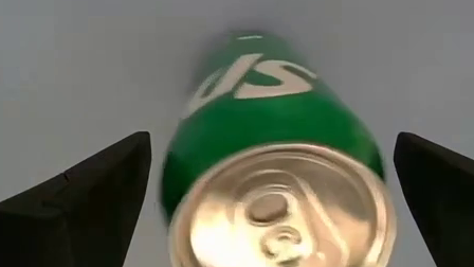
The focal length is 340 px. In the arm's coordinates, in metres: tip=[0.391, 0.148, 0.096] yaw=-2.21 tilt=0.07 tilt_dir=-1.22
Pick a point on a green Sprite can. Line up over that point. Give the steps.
Green Sprite can: at (276, 202)
Going straight down, the gripper lands at: (275, 148)
Error right in the picture: about -0.004 m
Error up in the picture: about 0.004 m
Picture right, in the arm's axes = (cos(yaw), sin(yaw)) = (cos(-2.21), sin(-2.21)) = (-0.597, -0.803)
Picture up, in the arm's axes = (-sin(yaw), cos(yaw)) = (0.803, -0.597)
Move = error right * picture right + error up * picture up = -0.004 * (-0.597, -0.803) + 0.004 * (0.803, -0.597) = (0.006, 0.001) m
New position = tip + move = (0.391, 0.148) + (0.006, 0.001) = (0.397, 0.149) m
Distance to move = sqrt(0.006^2 + 0.001^2) = 0.006 m
Lined up before the move (within 0.02 m)? 0.006 < 0.02, so yes
